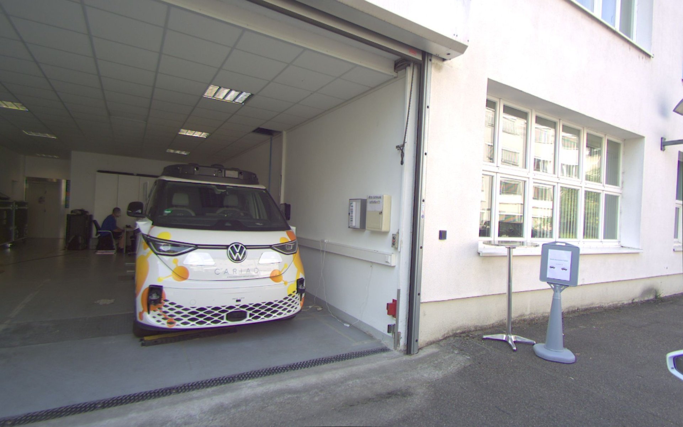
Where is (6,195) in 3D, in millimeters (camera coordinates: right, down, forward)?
(-11304, -659, 11744)

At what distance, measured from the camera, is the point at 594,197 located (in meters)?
6.73

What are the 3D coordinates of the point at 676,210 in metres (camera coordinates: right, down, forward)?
(8.53, -0.14, 9.00)

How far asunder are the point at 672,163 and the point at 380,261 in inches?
378

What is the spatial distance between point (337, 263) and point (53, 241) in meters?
14.1

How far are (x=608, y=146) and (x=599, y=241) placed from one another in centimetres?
203

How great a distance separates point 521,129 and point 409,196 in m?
2.78

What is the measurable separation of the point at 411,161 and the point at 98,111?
5729 mm

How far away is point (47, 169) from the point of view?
13.4 meters

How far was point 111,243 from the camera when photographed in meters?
10.1

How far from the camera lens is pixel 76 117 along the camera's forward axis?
680 cm

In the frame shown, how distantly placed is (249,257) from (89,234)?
10393 millimetres

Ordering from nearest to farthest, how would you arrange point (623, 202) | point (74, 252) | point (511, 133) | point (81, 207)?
point (511, 133) → point (623, 202) → point (74, 252) → point (81, 207)

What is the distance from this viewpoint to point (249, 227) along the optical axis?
417 cm

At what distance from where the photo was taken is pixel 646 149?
707cm

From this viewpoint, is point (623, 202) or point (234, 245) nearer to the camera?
point (234, 245)

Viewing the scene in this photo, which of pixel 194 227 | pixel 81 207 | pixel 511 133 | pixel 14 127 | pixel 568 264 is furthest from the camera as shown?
pixel 81 207

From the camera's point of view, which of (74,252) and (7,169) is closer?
(74,252)

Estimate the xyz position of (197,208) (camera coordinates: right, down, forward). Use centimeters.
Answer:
(-166, -8, 396)

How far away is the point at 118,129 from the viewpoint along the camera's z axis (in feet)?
25.4

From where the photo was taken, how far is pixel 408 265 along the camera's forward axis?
3.89m

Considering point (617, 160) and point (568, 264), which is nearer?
point (568, 264)

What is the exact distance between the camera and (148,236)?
3.70 m
